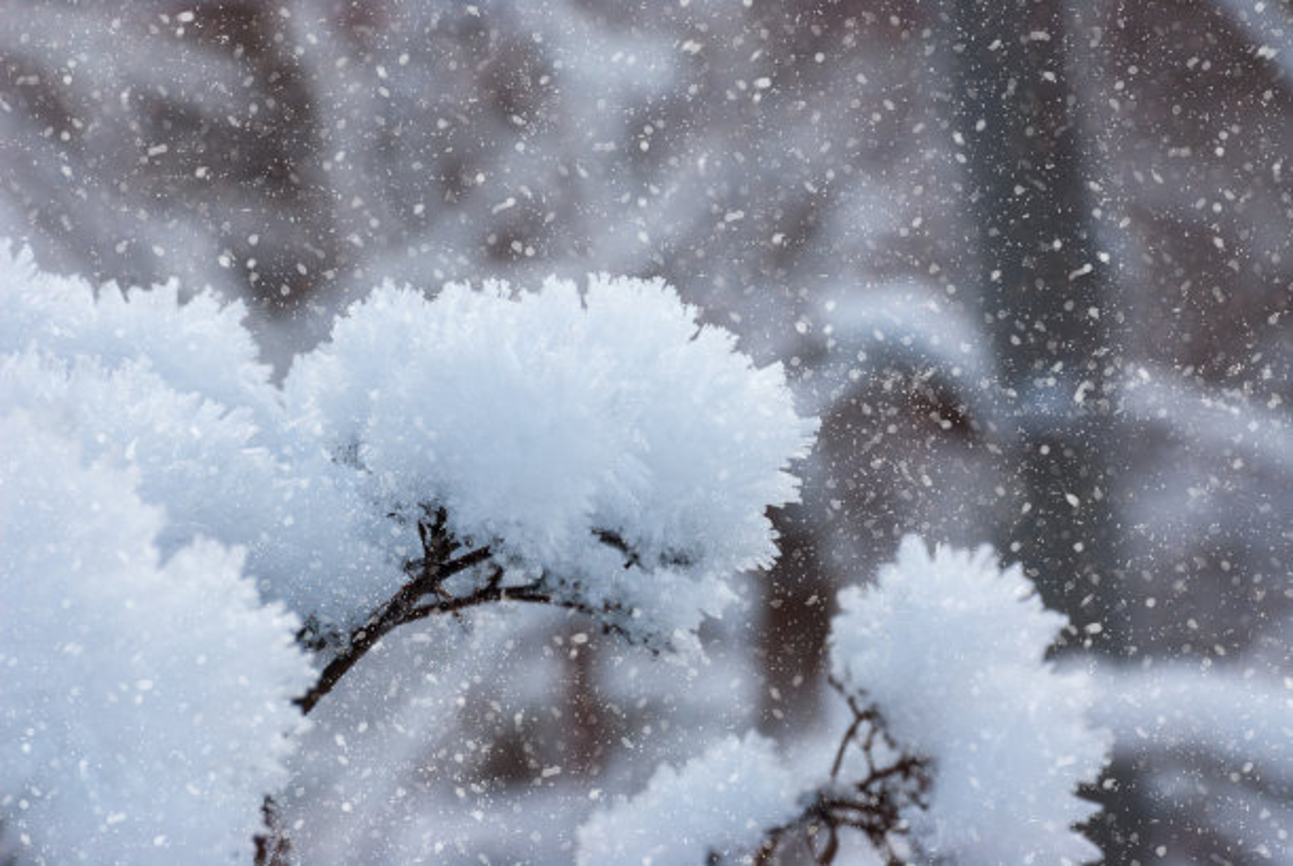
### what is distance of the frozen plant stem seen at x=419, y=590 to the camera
The range from the camera to the frozen plant stem seen at x=419, y=590 is 23.8 cm.

